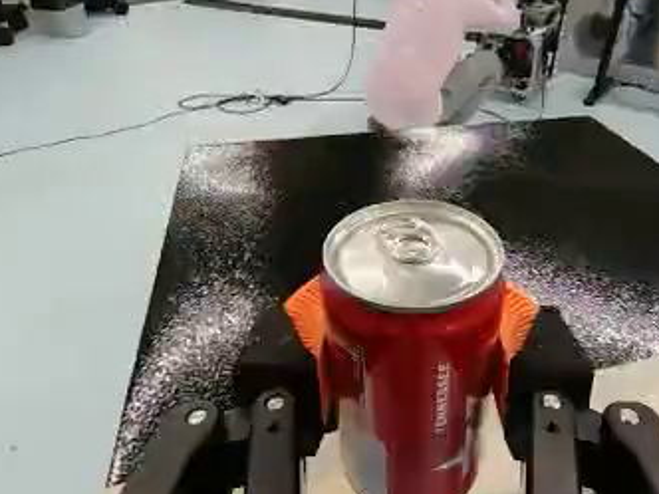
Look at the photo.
How far into the scene is the spot at pixel (12, 106), counting from the camera, in m? about 2.74 m
distance camera the spot at pixel (72, 44)
Give it in m. about 3.71 m
is the spot at pixel (157, 90) closer than 6.4 m to the camera yes
